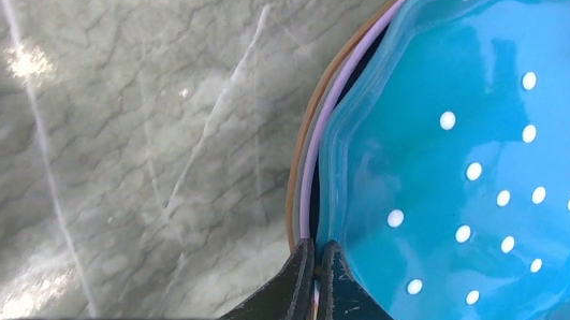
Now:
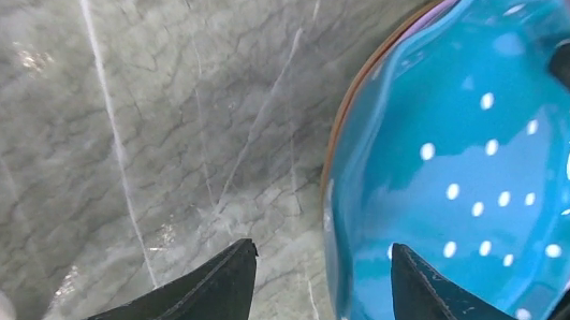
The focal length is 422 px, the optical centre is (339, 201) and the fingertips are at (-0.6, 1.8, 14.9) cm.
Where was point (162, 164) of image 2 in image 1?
[98, 159]
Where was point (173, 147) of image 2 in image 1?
[111, 139]
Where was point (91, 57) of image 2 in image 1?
[6, 26]
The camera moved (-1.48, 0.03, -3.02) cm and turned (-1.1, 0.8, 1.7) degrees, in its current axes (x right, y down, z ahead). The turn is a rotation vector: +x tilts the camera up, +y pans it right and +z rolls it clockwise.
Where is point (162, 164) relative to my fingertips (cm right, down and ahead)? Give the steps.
In image 1: (98, 159)
Lens distortion: small
With the camera's turn undone = (98, 159) rotated by (1.1, -0.8, -1.7) degrees = (88, 158)
Parallax in x = 88 − 162 = -74 px
Pixels from centre = 88 − 339 = -251 px
Depth = (focal length × move right − pixels from centre × move ahead) ÷ parallax = (422 × (-1.48) − (-251) × (-3.02)) ÷ (-74) = (-624.56 − 758.02) ÷ (-74) = -1382.58 ÷ (-74) = 18.7 cm
Right of the camera = (x − centre x) × depth ÷ focal length = (162 − 339) × 18.7 ÷ 422 = -7.8 cm
Down from the camera = (y − centre y) × depth ÷ focal length = (164 − 201) × 18.7 ÷ 422 = -1.6 cm
From the fingertips = (right, down, depth) − fingertips = (-7.8, -1.6, 18.7) − (-0.6, 1.8, 14.9) = (-7.2, -3.4, 3.8) cm
Would closing now pinch that exact spot? no
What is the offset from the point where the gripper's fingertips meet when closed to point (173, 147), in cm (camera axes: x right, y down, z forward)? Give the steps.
In image 1: (111, 139)
Lens distortion: small
With the camera's turn undone = (111, 139) rotated by (1.1, -0.8, -1.7) degrees = (101, 137)
Parallax in x = 101 − 173 = -72 px
Pixels from centre = 101 − 339 = -238 px
Depth = (focal length × move right − pixels from centre × move ahead) ÷ parallax = (422 × (-1.48) − (-238) × (-3.02)) ÷ (-72) = (-624.56 − 718.76) ÷ (-72) = -1343.32 ÷ (-72) = 18.7 cm
Right of the camera = (x − centre x) × depth ÷ focal length = (173 − 339) × 18.7 ÷ 422 = -7.4 cm
Down from the camera = (y − centre y) × depth ÷ focal length = (147 − 201) × 18.7 ÷ 422 = -2.4 cm
From the fingertips = (right, down, depth) − fingertips = (-7.4, -2.4, 18.7) − (-0.6, 1.8, 14.9) = (-6.8, -4.2, 3.8) cm
Would closing now pinch that exact spot? no
